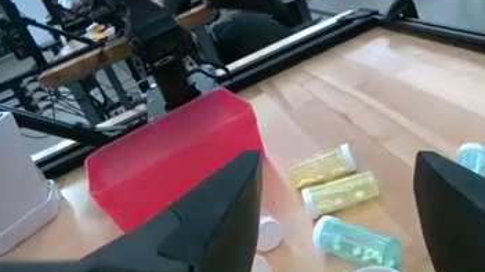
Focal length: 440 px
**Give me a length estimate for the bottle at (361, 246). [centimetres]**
6.7

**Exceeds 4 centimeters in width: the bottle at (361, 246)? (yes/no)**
No.

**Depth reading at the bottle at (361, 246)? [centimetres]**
30.5

